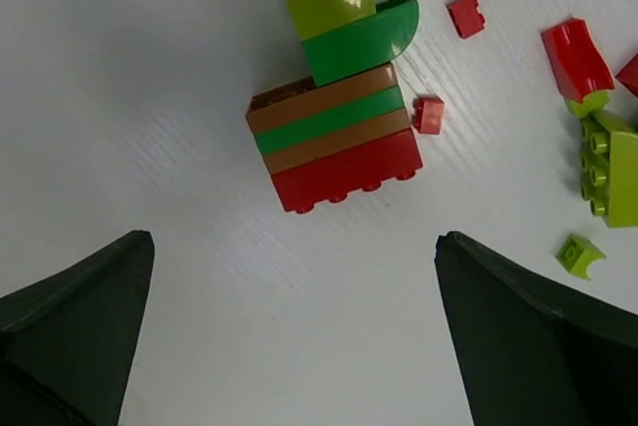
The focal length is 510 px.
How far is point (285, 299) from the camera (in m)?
0.280
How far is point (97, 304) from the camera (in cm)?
10.8
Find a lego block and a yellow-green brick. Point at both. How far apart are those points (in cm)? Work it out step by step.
Lego block: pixel (335, 0), depth ~ 19.3 cm
Yellow-green brick: pixel (620, 162), depth ~ 22.0 cm
Gap in the image plane ~ 14.0 cm
Depth gap = 22.0 - 19.3 = 2.7 cm
Total distance = sqrt(gap in the image plane**2 + depth gap**2) = sqrt(14.0**2 + 2.7**2) = 14.3 cm
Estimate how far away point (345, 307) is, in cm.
28.2
